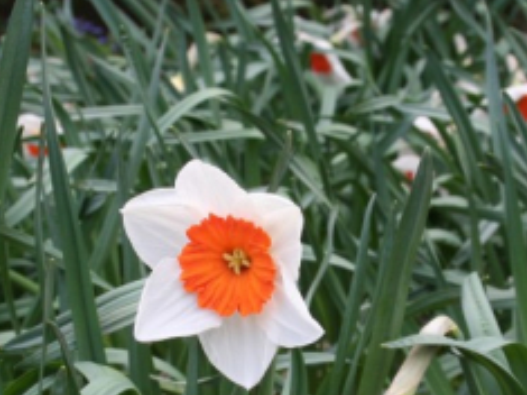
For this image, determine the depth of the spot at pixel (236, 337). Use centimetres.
78.6 cm
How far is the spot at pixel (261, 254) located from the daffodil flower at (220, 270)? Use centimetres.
1.7 cm
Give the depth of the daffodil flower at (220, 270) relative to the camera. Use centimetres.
79.1 cm
